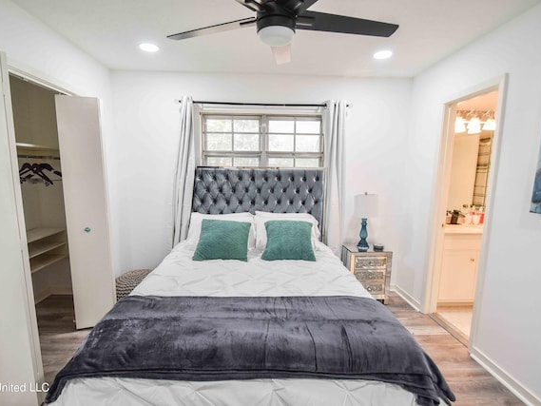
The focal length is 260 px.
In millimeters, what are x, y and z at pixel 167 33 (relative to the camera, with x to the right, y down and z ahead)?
(-863, -1418, 2176)

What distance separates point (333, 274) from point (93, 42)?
2.92 metres

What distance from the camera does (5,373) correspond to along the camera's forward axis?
1602 mm

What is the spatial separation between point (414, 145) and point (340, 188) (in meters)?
1.01

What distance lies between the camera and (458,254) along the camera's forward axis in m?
2.86

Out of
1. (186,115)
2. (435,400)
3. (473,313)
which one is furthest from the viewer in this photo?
(186,115)

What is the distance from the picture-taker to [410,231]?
10.2ft

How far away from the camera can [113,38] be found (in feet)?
7.39

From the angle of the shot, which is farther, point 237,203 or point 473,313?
point 237,203

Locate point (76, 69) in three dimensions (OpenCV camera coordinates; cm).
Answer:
(-183, -125, 245)

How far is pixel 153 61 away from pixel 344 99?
2.19 meters

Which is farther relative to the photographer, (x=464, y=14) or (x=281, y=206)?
(x=281, y=206)

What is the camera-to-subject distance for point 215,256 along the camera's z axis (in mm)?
2370

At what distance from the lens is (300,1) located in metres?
1.23

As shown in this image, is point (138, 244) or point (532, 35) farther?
point (138, 244)

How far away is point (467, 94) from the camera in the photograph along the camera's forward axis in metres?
2.31

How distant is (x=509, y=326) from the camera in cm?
189

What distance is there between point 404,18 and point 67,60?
2.84m

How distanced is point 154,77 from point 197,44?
96 centimetres

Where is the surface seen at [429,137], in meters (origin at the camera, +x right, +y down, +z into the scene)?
(1.72, -0.71, 2.83)

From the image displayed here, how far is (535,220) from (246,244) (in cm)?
213

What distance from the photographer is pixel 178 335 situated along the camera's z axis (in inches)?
51.8

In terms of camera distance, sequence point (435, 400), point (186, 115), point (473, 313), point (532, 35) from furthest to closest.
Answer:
1. point (186, 115)
2. point (473, 313)
3. point (532, 35)
4. point (435, 400)
